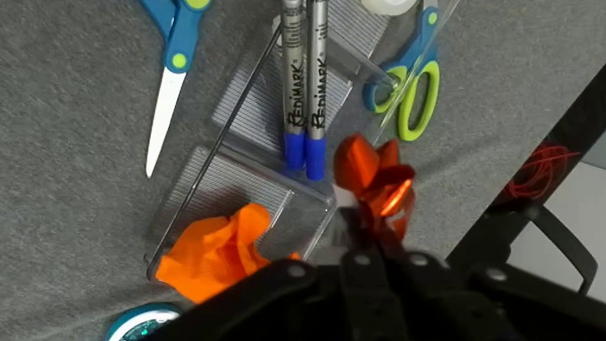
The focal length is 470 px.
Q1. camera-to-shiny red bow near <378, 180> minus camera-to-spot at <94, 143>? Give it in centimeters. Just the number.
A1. -17.8

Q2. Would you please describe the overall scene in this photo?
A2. A dark gripper reaches in from the bottom over a grey fabric-like surface, with a shiny orange-red bow by its tip. Around it are a clear divided tray, two markers with blue ends, an orange crumpled piece of material and two pairs of scissors with blue and green handles. A dark object with a loop and some red strands can be seen at the right.

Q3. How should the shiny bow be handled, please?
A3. Please hold it gently, with a light grip, so that its loops aren't crushed.

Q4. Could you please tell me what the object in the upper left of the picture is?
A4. A pair of scissors.

